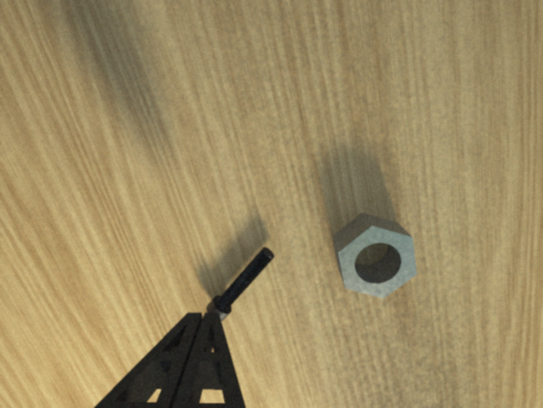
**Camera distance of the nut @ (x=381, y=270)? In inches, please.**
Around 4.5 inches.

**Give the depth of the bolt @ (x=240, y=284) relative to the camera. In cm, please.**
The bolt @ (x=240, y=284) sits about 11.6 centimetres away.

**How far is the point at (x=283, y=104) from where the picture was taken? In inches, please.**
The camera is 4.0 inches from the point at (x=283, y=104).

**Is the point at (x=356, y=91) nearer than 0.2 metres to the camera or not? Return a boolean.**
True

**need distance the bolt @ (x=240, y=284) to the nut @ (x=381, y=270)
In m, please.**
They're about 0.054 metres apart.

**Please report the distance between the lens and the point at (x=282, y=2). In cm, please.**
About 9.3 centimetres.

